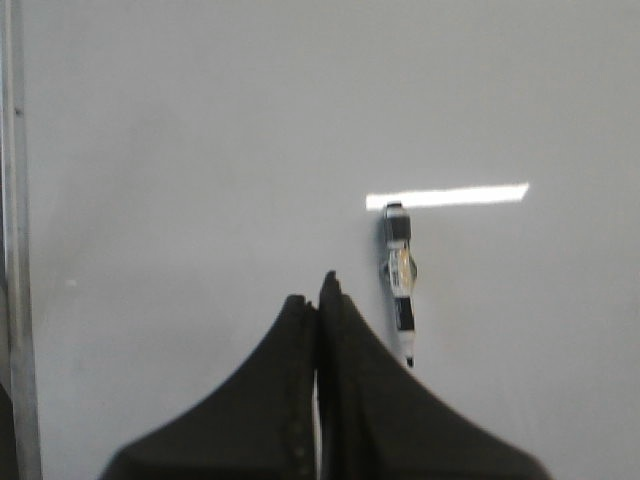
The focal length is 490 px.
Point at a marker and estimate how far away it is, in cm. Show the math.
Location: (401, 269)
Endpoints: (400, 203), (400, 342)
Size in the image = 342 - 203 = 139 px
Physical size ≈ 11.3 cm
Depth = focal length · physical size / size in the image = 490 · 11.3 / 139 = 39.8 cm
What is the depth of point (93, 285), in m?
0.425
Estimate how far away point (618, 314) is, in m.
0.411
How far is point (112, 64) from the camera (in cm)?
42.9
